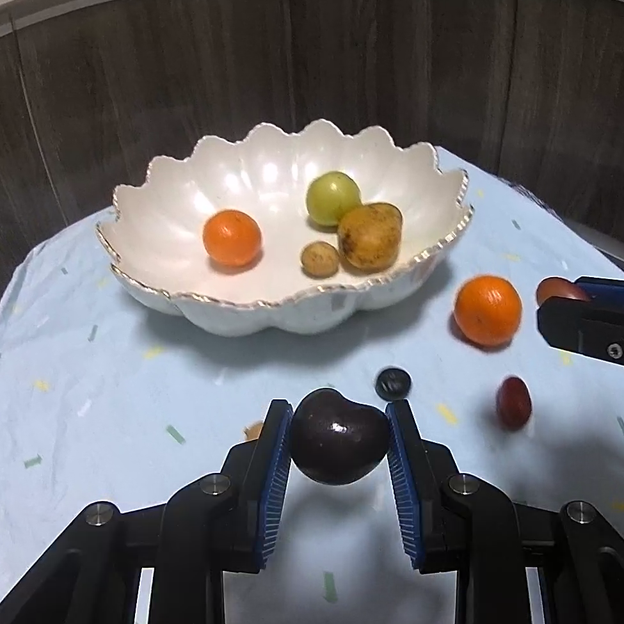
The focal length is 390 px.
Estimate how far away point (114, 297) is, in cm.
28.6
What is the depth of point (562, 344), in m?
0.119
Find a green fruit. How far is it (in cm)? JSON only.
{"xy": [334, 194], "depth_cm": 31.1}
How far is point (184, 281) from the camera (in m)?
0.283
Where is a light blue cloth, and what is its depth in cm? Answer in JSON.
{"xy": [99, 397], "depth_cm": 21.6}
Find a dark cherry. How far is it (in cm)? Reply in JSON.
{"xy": [337, 437], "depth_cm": 10.3}
